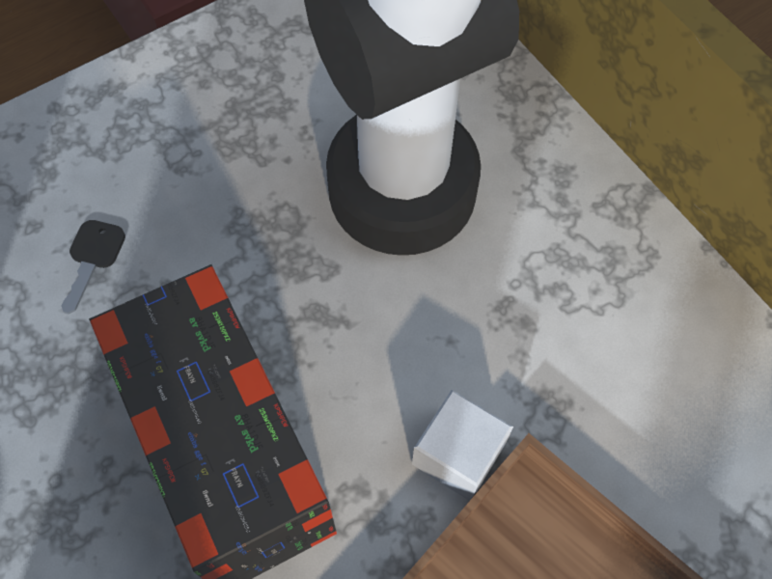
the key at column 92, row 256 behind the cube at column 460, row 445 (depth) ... 7.8 cm
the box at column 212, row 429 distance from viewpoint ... 38.2 cm
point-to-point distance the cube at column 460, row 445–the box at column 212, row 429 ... 11.8 cm
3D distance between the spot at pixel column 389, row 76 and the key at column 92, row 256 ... 22.7 cm
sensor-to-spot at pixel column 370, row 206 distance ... 47.8 cm
